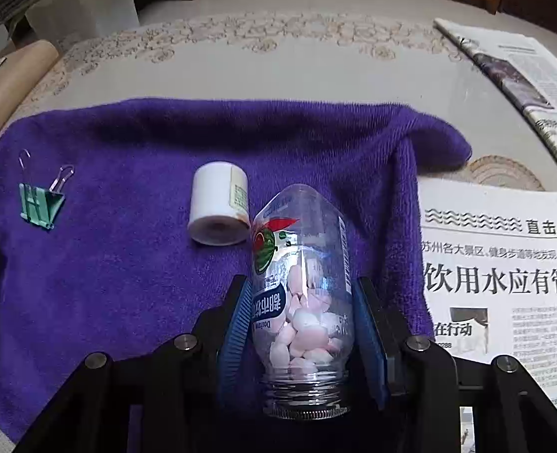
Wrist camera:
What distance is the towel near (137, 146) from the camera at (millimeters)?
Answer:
The towel near (137, 146) sits about 188 millimeters away.
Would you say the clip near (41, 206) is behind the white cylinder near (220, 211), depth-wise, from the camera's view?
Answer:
Yes.
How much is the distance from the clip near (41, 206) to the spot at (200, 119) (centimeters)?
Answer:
Straight line: 12.9 centimeters.
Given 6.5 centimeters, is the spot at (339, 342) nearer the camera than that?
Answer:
No.
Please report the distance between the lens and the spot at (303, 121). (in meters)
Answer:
Depth: 0.154 meters.
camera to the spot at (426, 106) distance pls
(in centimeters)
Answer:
Depth: 19.9 centimeters.
